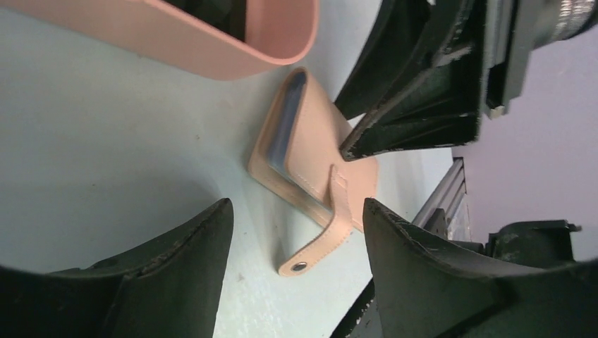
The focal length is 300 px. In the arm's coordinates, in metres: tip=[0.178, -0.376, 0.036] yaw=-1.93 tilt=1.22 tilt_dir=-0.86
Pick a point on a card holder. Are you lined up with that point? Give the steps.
Card holder: pixel (297, 165)
Where the gripper would land if lowered straight down: (252, 205)
Error right in the picture ~ 0.008 m
Error up in the picture ~ 0.020 m
Picture right, in the arm's axes = (cos(yaw), sin(yaw)) = (cos(-1.93), sin(-1.93)) = (-0.352, -0.936)
Picture up, in the arm's axes = (-sin(yaw), cos(yaw)) = (0.936, -0.352)
Move = error right * picture right + error up * picture up = 0.008 * (-0.352, -0.936) + 0.020 * (0.936, -0.352) = (0.016, -0.015) m
New position = tip + move = (0.178, -0.376) + (0.016, -0.015) = (0.194, -0.391) m
Length of the move = sqrt(0.016**2 + (-0.015)**2) = 0.022 m
Lined up (within 0.02 m)? 0.022 >= 0.02, so no
